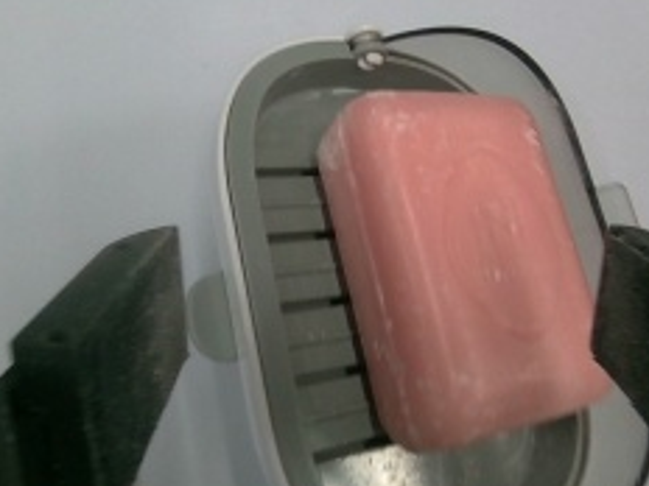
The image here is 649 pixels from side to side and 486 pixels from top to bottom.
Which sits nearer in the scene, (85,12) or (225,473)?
(225,473)

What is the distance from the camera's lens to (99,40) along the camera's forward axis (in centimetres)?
20.5

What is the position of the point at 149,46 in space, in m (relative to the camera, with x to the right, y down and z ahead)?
(-0.058, -0.066, 0.204)

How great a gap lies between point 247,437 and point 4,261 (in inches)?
3.57

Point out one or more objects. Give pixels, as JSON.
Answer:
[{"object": "grey oval soap dish", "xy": [233, 182]}, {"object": "pink soap bar", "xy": [451, 266]}]

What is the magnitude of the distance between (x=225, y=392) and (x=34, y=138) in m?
0.102

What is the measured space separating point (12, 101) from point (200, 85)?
0.061 metres

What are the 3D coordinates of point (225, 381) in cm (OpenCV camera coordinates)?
(-2.8, 4.0, 17.6)

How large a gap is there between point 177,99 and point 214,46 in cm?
2.2

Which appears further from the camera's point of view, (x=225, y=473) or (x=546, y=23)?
(x=546, y=23)

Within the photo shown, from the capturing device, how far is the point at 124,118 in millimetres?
197

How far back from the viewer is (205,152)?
0.194 m

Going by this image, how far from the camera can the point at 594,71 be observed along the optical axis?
201mm

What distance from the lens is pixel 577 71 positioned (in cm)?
20.1

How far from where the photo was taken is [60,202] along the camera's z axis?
19.0 centimetres

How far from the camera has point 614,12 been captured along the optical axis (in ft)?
0.678

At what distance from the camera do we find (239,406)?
0.175 meters
